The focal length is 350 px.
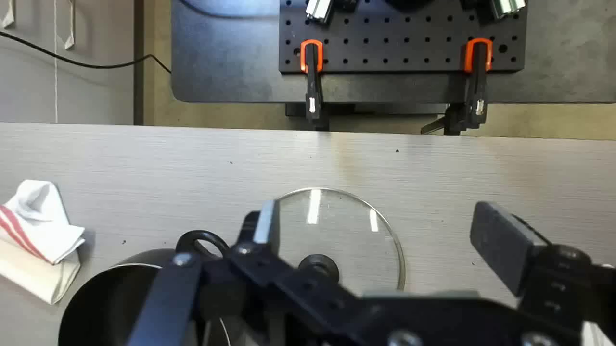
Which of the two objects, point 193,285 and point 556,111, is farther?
point 556,111

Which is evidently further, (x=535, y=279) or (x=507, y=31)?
(x=507, y=31)

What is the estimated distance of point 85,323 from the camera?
50.0 centimetres

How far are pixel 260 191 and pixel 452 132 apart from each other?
299mm

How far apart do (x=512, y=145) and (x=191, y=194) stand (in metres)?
0.480

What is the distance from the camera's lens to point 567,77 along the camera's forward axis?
44.8 centimetres

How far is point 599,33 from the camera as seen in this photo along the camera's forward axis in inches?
17.34

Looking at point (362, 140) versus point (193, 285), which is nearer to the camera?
point (193, 285)

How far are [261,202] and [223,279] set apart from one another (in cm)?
44.0

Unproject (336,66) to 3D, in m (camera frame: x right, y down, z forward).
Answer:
(0.036, -0.145, 0.472)

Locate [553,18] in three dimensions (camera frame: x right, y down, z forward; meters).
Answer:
(0.308, -0.198, 0.447)

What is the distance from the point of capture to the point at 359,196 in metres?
0.523

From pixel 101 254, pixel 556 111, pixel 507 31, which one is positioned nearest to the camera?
pixel 507 31

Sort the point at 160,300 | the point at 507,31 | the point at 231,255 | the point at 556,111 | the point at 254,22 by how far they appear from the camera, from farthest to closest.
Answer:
1. the point at 556,111
2. the point at 254,22
3. the point at 507,31
4. the point at 231,255
5. the point at 160,300

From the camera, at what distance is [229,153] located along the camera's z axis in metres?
0.549

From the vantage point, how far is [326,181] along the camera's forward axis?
1.735 feet

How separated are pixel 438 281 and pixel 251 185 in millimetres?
311

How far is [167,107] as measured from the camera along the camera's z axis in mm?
1500

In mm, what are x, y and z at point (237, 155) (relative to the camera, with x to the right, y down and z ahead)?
(-111, -29, 547)

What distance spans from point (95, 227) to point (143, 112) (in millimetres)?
1055

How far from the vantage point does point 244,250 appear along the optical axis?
11.2 cm

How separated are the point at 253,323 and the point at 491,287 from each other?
489 mm

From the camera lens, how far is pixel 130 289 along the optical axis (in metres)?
0.564
